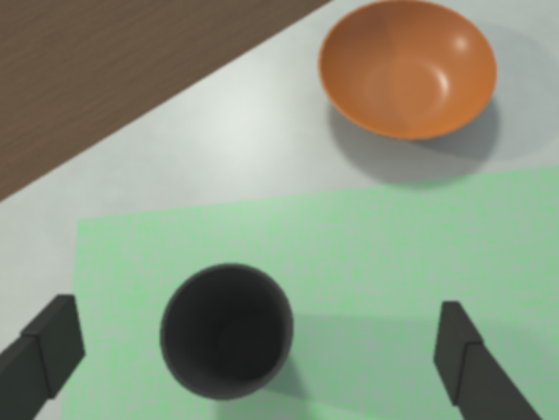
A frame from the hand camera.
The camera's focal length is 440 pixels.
When you look at this photo, can you tell me which of the two, the spot at x=214, y=377 or the bowl at x=407, y=68, is positioned farther away from the camera that took it?
Options: the bowl at x=407, y=68 | the spot at x=214, y=377
Answer: the bowl at x=407, y=68
Depth to the spot at x=136, y=108, please.
Options: 2227 mm | 1539 mm
Answer: 1539 mm
By how much does the camera's distance to the spot at x=366, y=116 exceed its distance to the spot at x=272, y=388?
Options: 41 mm | 189 mm | 88 mm
Answer: 88 mm
Tell me how far into the scene the cup at x=227, y=331 sits, measured from the camera.
Options: 367 mm | 208 mm
Answer: 367 mm
what depth is the spot at x=217, y=160 at
Options: 123 mm | 232 mm | 439 mm
Answer: 439 mm
How far does the camera sit from the spot at x=255, y=130?
Options: 942 mm | 4120 mm | 450 mm | 1970 mm
Answer: 450 mm
